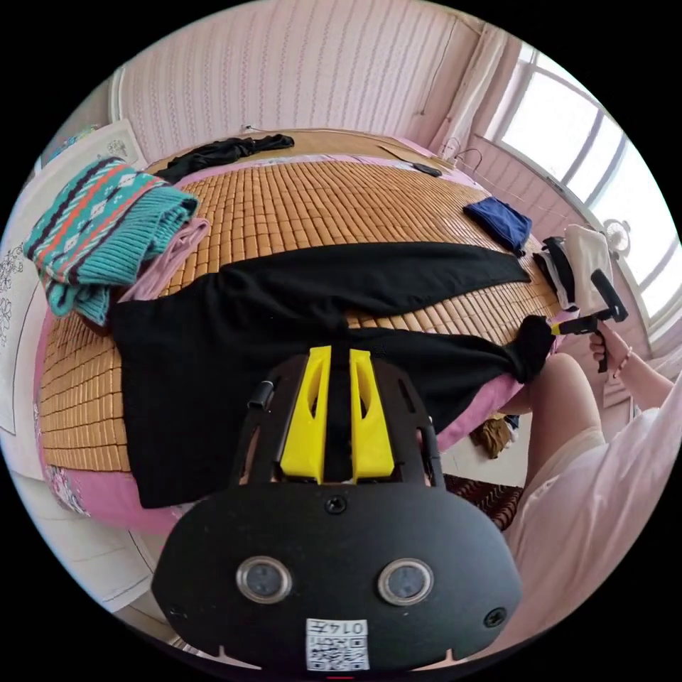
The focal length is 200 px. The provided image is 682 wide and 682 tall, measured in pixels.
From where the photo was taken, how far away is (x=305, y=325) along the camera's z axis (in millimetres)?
288

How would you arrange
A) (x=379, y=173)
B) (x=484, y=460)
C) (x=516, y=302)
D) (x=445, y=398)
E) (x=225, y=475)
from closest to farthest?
(x=225, y=475) → (x=445, y=398) → (x=516, y=302) → (x=379, y=173) → (x=484, y=460)

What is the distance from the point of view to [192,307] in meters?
0.282

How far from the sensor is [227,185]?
49.9 cm

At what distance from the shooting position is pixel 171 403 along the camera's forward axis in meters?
0.224

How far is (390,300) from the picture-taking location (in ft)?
1.164

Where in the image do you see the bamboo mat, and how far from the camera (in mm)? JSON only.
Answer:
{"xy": [320, 206], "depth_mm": 484}

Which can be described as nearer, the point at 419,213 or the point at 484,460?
the point at 419,213

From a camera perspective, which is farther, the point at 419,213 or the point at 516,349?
the point at 419,213

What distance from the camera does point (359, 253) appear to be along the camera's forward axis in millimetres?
393

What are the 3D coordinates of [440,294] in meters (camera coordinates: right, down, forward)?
(0.209, -0.115, 0.393)

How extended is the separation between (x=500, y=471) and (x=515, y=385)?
3.175 feet

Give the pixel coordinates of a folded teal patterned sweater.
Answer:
(99, 221)

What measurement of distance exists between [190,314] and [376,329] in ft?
1.041

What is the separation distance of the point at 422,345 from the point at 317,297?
189 millimetres

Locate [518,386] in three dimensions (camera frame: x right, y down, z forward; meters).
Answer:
(0.443, 0.097, 0.384)

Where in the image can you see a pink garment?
(171, 256)

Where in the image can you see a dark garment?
(220, 149)

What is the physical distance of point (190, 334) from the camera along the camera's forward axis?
26.6 cm

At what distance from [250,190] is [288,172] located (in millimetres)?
210

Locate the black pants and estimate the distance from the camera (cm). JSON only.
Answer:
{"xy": [298, 313], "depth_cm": 29.3}

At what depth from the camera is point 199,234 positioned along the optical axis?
13.87 inches
